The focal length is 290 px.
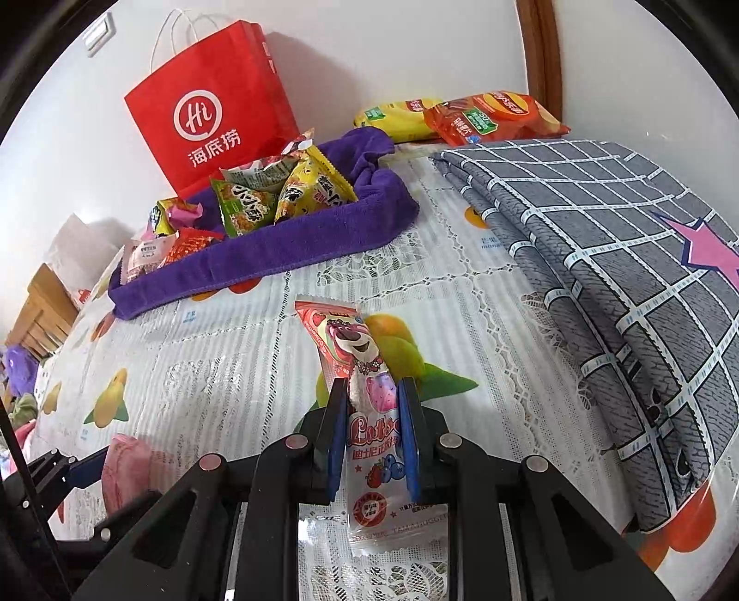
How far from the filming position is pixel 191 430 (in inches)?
5.22

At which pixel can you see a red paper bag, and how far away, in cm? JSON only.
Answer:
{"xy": [213, 106], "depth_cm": 27.6}

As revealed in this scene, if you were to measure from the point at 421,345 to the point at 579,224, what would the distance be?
0.391 ft

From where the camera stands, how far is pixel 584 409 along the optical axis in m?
0.096

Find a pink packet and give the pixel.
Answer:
(125, 467)

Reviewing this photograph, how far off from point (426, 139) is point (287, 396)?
401mm

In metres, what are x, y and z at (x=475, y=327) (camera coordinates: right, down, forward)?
(0.052, 0.006, 0.142)

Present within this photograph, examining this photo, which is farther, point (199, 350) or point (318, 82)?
point (318, 82)

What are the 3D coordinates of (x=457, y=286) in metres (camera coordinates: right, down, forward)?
(0.048, -0.017, 0.162)

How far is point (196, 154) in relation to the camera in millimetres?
326

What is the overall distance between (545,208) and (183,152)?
0.481 metres

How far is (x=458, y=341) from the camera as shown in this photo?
138 mm

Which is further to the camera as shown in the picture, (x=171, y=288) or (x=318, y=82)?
(x=318, y=82)

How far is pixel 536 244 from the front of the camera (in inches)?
5.74

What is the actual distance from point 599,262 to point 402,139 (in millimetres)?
349

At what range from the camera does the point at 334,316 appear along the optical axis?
0.436ft

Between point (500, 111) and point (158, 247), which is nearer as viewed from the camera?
point (158, 247)

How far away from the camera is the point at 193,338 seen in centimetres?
18.7

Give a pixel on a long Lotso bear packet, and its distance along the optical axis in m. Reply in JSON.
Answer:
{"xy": [350, 346], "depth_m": 0.120}

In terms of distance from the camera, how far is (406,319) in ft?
0.505

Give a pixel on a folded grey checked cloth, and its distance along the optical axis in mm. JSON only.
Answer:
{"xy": [600, 259], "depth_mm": 109}

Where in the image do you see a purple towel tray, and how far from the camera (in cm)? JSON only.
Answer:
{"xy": [277, 259], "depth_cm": 20.0}
